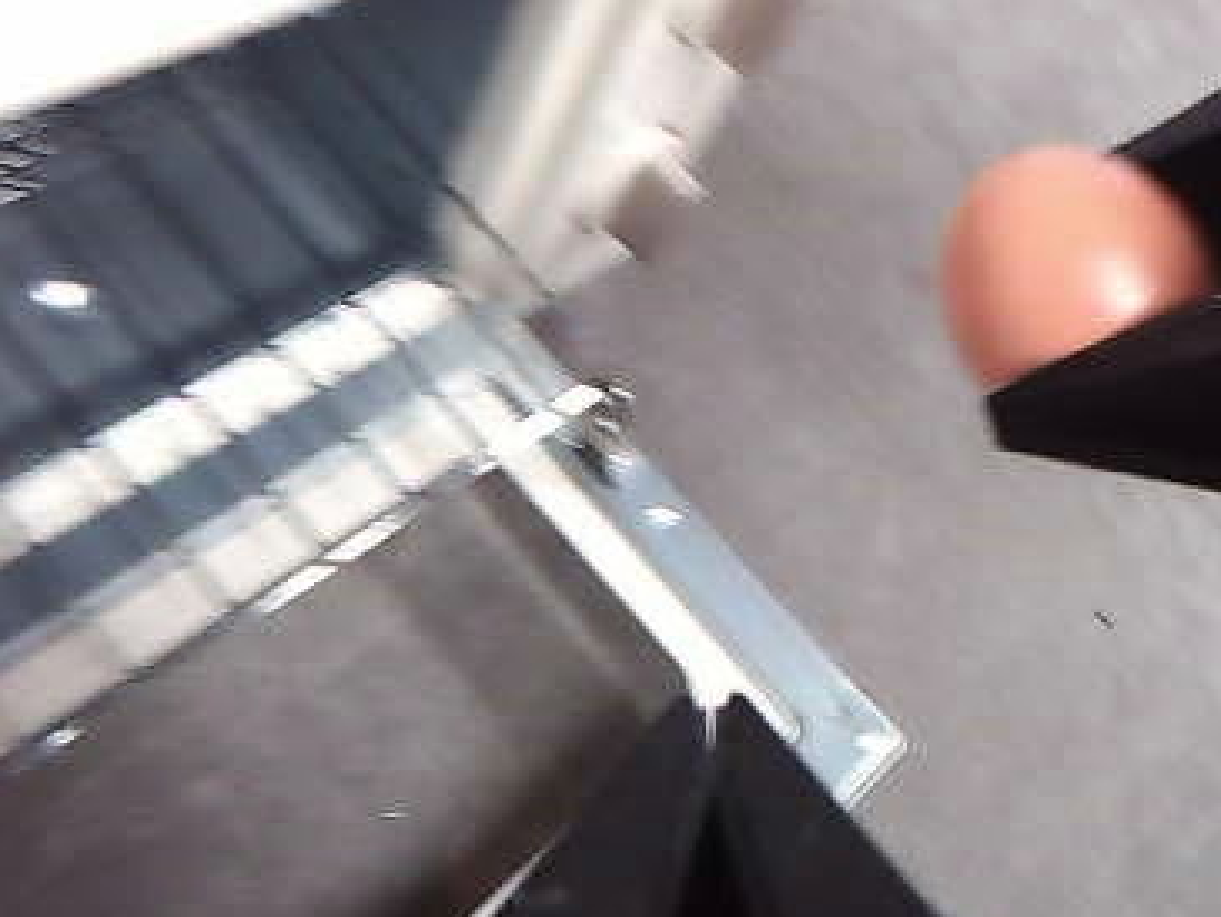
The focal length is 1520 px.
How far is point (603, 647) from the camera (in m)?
0.425
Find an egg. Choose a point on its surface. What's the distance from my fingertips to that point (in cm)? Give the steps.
Where the fingertips would meet: at (726, 735), depth ≈ 12.3 cm
Egg: at (1072, 249), depth ≈ 22.8 cm
Forward = object depth − fingertip depth = 22.8 − 12.3 = 10.5 cm
Right of the fingertips ≈ 5.3 cm
Down from the fingertips ≈ -4.8 cm
Total distance = √(forward² + right² + down²) = √(10.5² + 5.3² + (-4.8)²) = 12.7 cm
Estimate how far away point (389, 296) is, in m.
0.432
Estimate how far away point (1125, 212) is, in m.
0.231
